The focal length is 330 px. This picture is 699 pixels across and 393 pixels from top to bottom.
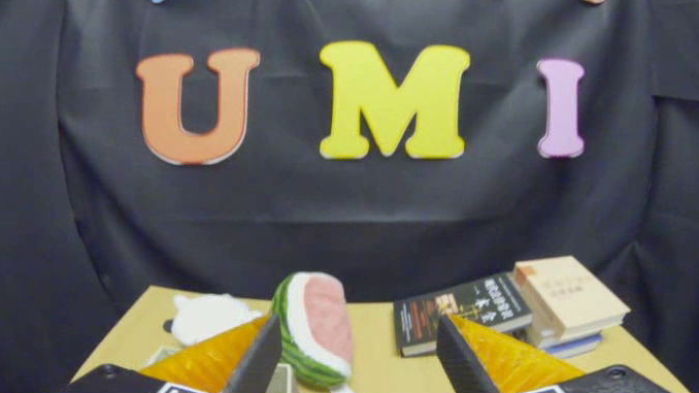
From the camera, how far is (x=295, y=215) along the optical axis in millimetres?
814

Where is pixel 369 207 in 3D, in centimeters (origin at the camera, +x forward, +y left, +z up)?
(81.6, -4.9, -3.2)

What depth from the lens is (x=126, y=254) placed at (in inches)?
32.13

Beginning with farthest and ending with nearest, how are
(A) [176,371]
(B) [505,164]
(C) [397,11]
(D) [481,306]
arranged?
(B) [505,164] > (C) [397,11] > (D) [481,306] > (A) [176,371]

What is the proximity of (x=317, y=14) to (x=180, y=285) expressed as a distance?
0.920 metres

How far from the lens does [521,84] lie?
0.739m

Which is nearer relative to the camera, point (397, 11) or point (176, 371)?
point (176, 371)

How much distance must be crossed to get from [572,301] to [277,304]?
56.2 centimetres

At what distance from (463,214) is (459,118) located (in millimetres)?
280

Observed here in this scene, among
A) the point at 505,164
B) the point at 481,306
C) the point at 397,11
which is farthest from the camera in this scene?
the point at 505,164

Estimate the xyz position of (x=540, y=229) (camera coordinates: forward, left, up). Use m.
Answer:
(0.855, -0.555, -0.121)

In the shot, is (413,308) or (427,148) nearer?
(413,308)

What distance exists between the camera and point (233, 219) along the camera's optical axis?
2.657ft

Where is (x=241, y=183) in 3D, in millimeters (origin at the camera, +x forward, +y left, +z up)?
(790, 266, 35)

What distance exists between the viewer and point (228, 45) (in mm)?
704

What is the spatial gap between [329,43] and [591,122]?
782 millimetres

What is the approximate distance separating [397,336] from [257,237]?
0.442 metres

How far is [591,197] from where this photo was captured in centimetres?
82.8

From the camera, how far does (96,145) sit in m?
0.717

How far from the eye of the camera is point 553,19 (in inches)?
26.49

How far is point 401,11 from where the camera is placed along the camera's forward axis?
67.8cm

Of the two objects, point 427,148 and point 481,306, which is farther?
point 427,148

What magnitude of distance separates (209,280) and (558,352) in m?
0.869
